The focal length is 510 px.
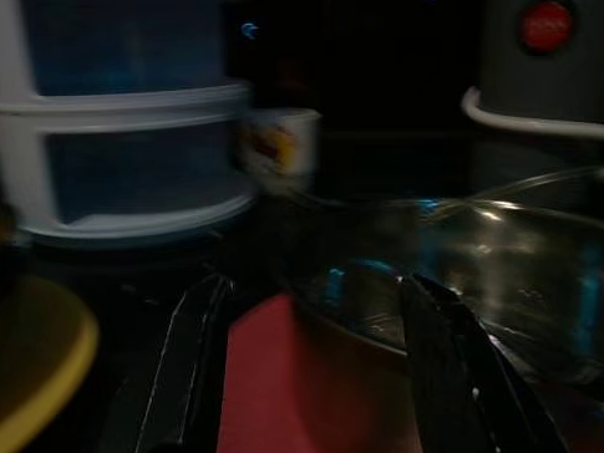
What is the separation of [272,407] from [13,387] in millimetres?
108

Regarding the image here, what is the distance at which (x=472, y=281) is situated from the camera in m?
0.229

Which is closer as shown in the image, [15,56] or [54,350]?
[54,350]

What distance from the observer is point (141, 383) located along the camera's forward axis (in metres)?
0.071

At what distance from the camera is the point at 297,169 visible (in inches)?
20.72

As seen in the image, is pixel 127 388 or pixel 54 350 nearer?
pixel 127 388

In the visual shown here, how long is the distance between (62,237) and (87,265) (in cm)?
4.1

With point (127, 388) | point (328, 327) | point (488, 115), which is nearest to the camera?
point (127, 388)

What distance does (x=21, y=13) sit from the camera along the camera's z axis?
36.1 centimetres

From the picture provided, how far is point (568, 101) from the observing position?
0.447m

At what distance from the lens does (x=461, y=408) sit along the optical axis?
0.076 metres

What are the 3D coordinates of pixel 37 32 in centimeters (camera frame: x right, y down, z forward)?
(-20.3, -14.9, 37.8)

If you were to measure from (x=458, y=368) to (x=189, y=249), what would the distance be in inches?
13.90

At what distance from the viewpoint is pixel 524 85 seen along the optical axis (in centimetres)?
45.5

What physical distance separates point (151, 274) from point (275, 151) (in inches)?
8.09

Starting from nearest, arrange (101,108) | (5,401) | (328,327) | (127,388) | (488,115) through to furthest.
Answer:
(127,388) < (328,327) < (5,401) < (101,108) < (488,115)

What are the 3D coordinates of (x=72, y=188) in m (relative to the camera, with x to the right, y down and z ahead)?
(-0.193, -0.032, 0.414)

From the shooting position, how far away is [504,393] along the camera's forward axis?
73 mm

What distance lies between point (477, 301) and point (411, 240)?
0.040 m

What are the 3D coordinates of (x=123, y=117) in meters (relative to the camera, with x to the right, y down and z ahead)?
(-0.135, -0.082, 0.374)

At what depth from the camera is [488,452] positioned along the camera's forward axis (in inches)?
2.62

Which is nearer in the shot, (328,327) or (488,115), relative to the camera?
(328,327)

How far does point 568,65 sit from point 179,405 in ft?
1.542
